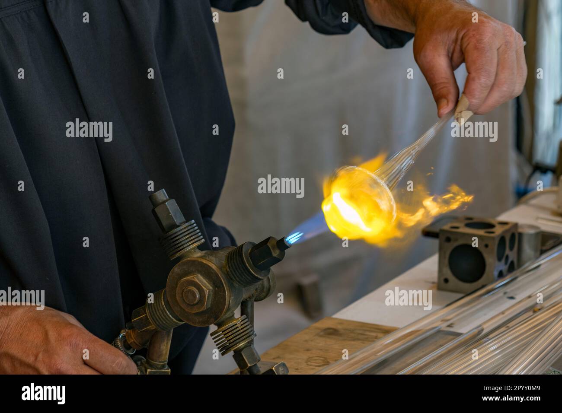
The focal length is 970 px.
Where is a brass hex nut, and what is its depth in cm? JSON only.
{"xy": [194, 293], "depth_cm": 100.2}
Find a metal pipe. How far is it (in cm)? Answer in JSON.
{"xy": [159, 349], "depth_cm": 107.9}
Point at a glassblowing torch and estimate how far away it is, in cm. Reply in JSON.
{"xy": [204, 295], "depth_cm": 100.1}
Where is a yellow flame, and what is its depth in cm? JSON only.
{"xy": [380, 206], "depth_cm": 102.4}
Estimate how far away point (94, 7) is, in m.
1.247
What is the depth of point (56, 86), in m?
1.215
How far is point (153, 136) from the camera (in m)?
1.294
